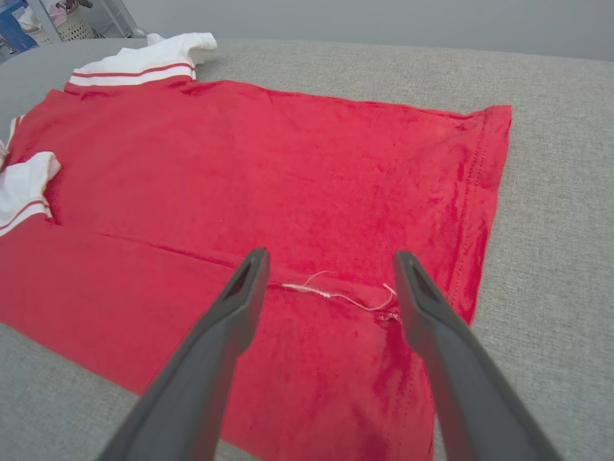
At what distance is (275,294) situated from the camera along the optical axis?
176 mm

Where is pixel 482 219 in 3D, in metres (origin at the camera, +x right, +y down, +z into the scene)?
(0.100, -0.006, 0.176)

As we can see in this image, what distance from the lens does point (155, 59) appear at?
311 millimetres

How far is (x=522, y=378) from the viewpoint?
141 millimetres

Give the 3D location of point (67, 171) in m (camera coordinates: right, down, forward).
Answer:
(-0.206, -0.050, 0.272)

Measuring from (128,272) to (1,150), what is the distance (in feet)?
0.71

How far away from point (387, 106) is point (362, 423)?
0.691 ft

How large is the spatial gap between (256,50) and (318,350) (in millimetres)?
316

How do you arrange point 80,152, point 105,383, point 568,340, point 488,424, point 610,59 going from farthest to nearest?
1. point 610,59
2. point 80,152
3. point 105,383
4. point 568,340
5. point 488,424

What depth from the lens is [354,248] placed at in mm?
184

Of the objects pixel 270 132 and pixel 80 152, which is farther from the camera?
pixel 80 152

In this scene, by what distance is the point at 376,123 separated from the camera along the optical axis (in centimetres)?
23.4

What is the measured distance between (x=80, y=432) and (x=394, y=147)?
0.26m

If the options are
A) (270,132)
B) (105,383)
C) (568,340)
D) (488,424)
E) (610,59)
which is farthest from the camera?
(610,59)

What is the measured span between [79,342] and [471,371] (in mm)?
217

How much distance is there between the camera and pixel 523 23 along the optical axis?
1.298 feet

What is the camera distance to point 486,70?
0.860 ft

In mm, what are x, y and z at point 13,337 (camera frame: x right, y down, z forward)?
(-197, 71, 209)

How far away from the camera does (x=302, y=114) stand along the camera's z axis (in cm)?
25.5

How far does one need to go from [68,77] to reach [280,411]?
443 mm

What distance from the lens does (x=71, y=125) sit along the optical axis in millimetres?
309

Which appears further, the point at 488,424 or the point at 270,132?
the point at 270,132

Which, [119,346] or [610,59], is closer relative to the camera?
[119,346]
